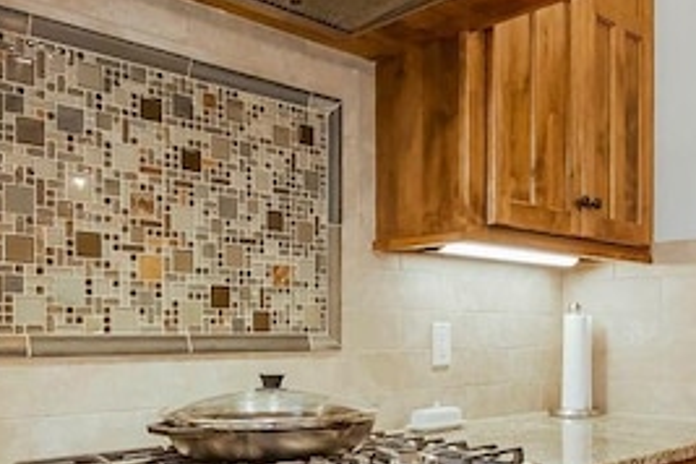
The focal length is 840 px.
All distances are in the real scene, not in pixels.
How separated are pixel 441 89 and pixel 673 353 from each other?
3.41ft

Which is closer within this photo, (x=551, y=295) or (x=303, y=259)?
(x=303, y=259)

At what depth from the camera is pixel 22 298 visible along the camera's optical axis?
152cm

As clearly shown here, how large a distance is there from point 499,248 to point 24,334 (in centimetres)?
117

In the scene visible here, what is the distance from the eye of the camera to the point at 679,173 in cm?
241

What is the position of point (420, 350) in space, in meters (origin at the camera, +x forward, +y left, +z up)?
(2.22, -0.20, -0.32)

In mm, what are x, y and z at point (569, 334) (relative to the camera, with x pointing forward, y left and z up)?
(2444, -659, -308)

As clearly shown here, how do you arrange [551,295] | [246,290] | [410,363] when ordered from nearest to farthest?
1. [246,290]
2. [410,363]
3. [551,295]

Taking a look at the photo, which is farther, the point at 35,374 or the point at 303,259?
the point at 303,259

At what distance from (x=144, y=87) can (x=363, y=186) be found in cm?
63

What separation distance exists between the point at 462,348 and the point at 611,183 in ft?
2.01

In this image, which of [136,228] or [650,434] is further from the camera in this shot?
[650,434]

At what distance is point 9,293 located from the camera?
1511 mm

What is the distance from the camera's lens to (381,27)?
6.43 feet

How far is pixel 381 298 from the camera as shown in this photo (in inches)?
84.3

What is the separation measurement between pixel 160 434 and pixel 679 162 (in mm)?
1668

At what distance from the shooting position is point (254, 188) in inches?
74.2

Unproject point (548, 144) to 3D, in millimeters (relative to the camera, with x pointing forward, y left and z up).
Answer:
(2128, -512, 217)

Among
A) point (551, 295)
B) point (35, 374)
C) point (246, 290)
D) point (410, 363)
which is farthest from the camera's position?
point (551, 295)

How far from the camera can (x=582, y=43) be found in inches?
88.0

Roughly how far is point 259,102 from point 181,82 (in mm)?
201

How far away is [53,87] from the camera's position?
1601 millimetres

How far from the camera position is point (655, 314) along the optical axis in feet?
7.92
